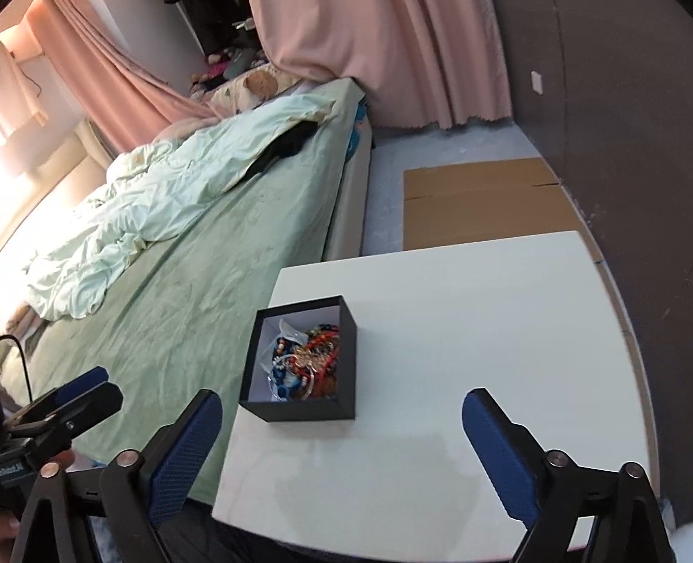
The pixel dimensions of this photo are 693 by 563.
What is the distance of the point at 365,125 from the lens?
55.73 inches

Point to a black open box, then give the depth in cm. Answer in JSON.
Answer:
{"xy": [303, 409], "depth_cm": 28.0}

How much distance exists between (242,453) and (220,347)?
17.3cm

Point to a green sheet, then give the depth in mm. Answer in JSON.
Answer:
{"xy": [183, 287], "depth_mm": 560}

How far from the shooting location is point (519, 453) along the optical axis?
67mm

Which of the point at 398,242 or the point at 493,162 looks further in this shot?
the point at 493,162

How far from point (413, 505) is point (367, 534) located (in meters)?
0.049

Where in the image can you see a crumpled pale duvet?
(158, 200)

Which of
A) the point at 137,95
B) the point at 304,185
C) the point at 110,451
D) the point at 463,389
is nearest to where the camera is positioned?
the point at 463,389

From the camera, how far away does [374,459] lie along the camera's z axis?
0.850 feet

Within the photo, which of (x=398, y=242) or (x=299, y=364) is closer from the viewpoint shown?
(x=299, y=364)

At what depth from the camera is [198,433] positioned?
3.30 inches

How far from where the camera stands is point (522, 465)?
0.062 m

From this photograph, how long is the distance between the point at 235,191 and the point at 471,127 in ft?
4.663

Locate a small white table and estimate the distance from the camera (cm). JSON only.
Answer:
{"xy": [464, 363], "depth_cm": 29.5}

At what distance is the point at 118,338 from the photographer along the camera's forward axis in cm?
53.4

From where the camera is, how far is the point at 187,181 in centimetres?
87.3

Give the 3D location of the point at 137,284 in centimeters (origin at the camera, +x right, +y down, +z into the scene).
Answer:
(-51.8, -0.3, 66.0)

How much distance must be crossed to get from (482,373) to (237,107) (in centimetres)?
195.1

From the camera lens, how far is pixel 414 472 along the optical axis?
0.786 ft

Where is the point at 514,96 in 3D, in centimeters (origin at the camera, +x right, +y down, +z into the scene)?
(90.1, -101.7, 130.8)
